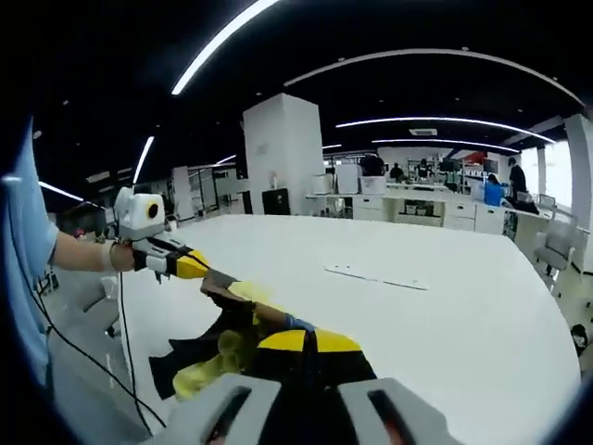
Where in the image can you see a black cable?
[113,375]

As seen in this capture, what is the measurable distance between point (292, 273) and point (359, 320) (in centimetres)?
26.7

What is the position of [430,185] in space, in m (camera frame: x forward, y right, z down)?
(4.150, 3.155, -1.335)

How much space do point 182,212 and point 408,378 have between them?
6.664m

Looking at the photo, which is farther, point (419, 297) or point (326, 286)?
point (326, 286)

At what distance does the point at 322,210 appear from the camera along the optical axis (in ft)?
10.678

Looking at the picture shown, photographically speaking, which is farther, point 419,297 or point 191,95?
point 191,95

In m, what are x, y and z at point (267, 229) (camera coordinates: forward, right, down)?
(1.098, -0.224, -0.049)

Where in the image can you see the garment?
[243,335]

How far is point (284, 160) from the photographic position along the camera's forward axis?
2.767m

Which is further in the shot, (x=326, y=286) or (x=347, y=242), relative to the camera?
(x=347, y=242)

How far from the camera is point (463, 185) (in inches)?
158.95

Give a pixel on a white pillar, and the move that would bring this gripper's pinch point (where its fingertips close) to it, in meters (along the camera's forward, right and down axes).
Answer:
(283, 152), offset (2.620, -0.369, -1.352)

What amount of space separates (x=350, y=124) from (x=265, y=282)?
5157mm

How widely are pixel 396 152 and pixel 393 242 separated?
6.177 m

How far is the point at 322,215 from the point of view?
313.9 centimetres

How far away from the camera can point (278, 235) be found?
0.949 metres

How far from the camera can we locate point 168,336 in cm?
30.0

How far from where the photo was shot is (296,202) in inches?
116.89

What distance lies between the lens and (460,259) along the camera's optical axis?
500mm
